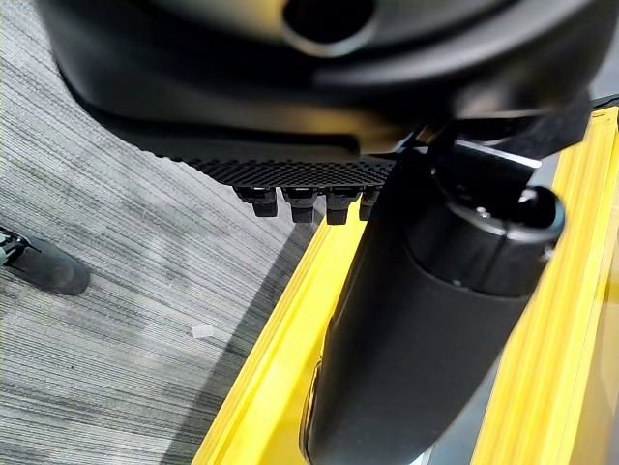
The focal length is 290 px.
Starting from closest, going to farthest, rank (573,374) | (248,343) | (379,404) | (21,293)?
(379,404)
(573,374)
(21,293)
(248,343)

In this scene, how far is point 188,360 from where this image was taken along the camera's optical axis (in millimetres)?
614

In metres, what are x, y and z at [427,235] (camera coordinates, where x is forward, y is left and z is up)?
(0.059, -0.020, 0.002)

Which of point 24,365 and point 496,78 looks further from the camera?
point 24,365

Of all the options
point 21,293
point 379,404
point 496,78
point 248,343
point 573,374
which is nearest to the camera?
point 496,78

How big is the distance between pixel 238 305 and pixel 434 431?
645 mm

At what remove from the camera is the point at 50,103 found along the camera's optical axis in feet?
1.490

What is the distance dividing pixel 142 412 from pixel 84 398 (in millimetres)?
106

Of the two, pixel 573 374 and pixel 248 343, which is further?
pixel 248 343

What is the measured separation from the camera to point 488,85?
0.156ft

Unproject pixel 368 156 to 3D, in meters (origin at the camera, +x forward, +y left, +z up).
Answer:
(0.071, -0.010, 0.021)

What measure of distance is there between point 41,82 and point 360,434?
0.657 metres

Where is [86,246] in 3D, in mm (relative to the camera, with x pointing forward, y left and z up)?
(497, 410, -4)

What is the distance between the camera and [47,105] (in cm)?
45.2

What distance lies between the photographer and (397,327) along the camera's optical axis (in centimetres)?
6.8

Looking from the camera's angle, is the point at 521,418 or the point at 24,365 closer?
the point at 521,418

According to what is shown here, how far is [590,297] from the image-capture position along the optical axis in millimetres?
267

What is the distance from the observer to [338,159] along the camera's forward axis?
0.076m

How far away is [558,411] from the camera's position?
238mm

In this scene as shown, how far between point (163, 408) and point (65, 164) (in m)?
0.487

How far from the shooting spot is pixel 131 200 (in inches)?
20.90

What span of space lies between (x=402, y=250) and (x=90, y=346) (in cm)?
64.4

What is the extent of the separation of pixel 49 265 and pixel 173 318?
0.722 ft
